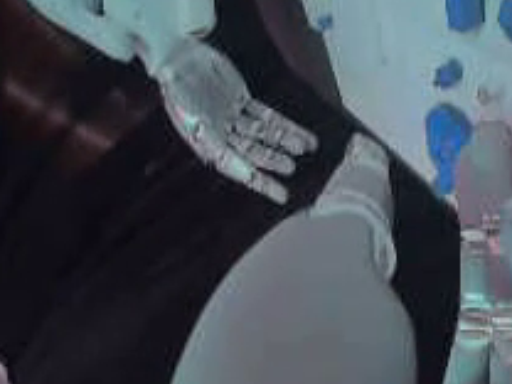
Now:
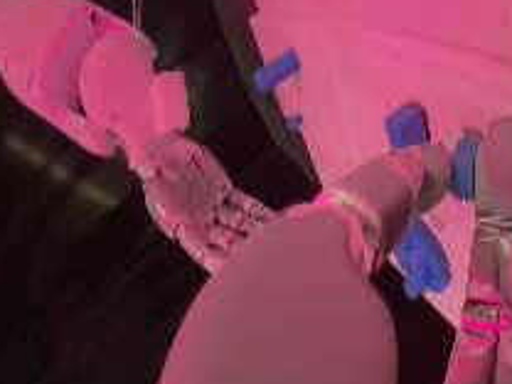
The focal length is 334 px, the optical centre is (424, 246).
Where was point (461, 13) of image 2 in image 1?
out of view
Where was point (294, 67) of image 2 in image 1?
out of view
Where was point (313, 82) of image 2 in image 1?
out of view
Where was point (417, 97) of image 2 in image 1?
out of view
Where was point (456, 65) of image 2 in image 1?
out of view
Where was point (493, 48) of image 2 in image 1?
out of view
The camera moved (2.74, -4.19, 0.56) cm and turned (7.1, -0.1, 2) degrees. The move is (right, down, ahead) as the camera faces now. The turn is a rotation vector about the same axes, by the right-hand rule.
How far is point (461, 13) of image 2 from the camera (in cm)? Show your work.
Match in image 1: out of view, so can't triangulate
Depth ≈ 11.1 cm
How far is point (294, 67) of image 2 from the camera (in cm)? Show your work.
Match in image 1: out of view, so can't triangulate
Depth ≈ 23.7 cm
